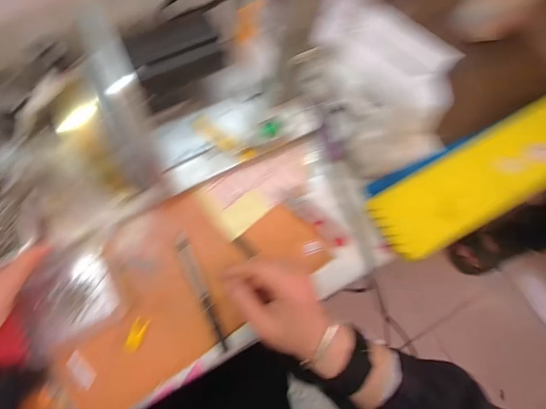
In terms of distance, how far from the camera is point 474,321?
114.6 centimetres

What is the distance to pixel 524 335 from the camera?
1.154 m

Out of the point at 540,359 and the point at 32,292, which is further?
the point at 540,359

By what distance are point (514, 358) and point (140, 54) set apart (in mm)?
1290

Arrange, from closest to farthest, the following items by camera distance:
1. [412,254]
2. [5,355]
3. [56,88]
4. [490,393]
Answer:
[56,88]
[5,355]
[412,254]
[490,393]

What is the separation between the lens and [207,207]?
417 millimetres

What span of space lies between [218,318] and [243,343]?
3.7 centimetres

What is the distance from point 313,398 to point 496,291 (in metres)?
0.978

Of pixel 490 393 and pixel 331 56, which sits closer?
pixel 331 56

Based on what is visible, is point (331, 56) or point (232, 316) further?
point (331, 56)

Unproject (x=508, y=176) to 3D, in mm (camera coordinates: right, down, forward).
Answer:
(281, -38, 454)

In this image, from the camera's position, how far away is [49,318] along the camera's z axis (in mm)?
362

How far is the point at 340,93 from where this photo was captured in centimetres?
46.6

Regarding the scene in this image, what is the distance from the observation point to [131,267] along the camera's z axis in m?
0.378

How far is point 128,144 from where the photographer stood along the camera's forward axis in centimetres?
24.2

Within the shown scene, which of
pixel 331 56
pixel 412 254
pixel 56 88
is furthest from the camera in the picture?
pixel 331 56

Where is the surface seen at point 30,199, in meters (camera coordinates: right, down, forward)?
(-0.271, -0.005, 0.354)

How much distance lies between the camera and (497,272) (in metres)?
1.177

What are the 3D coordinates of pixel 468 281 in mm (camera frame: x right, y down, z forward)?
(585, 225, 1166)

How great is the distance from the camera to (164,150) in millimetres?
410

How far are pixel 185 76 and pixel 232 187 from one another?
15.1 cm

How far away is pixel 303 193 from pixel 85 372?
316 millimetres

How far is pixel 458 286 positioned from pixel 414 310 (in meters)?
0.182
